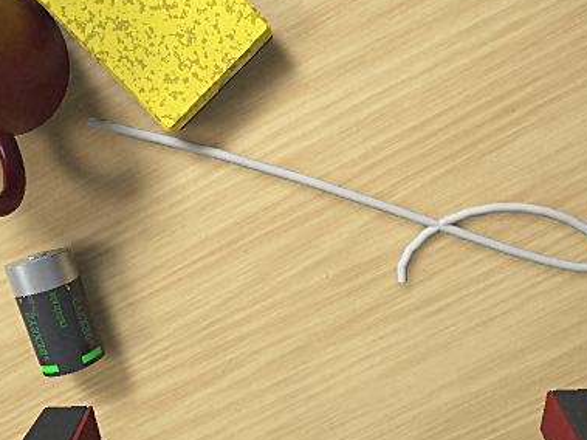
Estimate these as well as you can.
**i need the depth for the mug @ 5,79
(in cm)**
24.3 cm

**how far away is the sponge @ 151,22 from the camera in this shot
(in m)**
0.278 m

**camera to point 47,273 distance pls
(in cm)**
29.3 cm

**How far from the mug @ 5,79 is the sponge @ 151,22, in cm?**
7.1 cm

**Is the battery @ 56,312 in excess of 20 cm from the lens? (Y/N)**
Y

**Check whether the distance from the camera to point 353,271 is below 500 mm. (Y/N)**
Y

